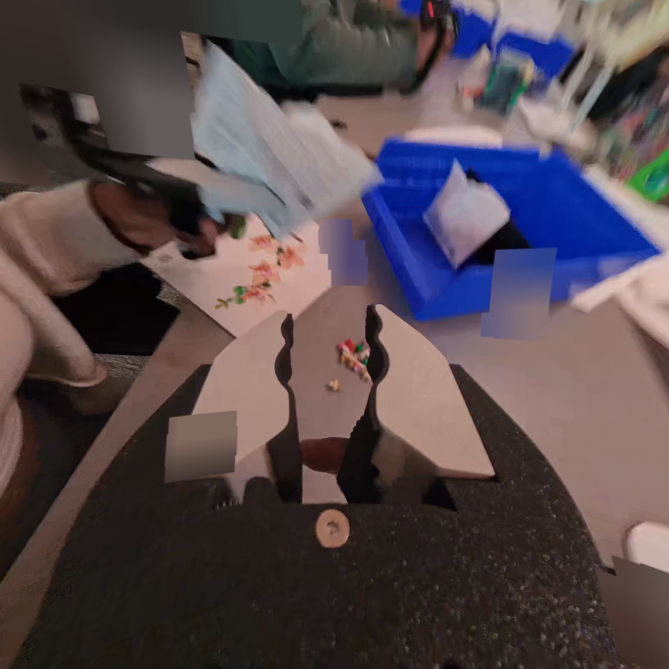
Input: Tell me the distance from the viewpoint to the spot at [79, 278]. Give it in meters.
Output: Roughly 0.26m
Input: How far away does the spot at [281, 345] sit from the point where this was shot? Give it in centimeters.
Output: Roughly 10cm
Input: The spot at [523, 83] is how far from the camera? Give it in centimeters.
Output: Roughly 71cm
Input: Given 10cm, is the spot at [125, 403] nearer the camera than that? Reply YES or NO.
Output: NO
